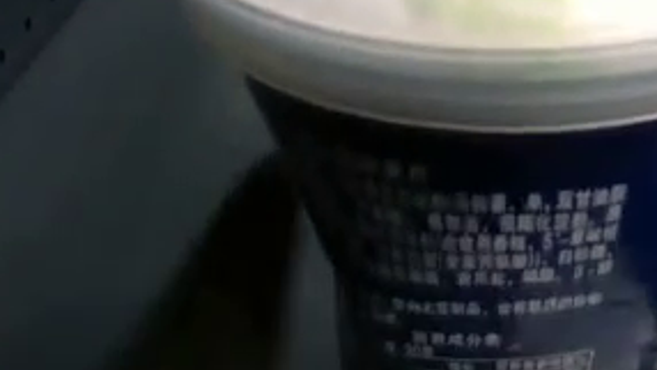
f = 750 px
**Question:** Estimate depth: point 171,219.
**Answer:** 32.7 centimeters

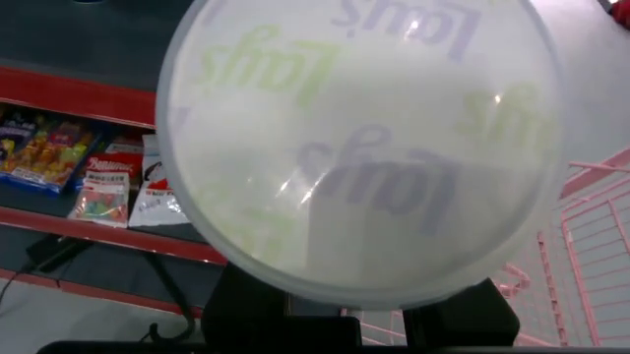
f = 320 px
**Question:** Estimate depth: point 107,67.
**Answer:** 34.7 centimeters

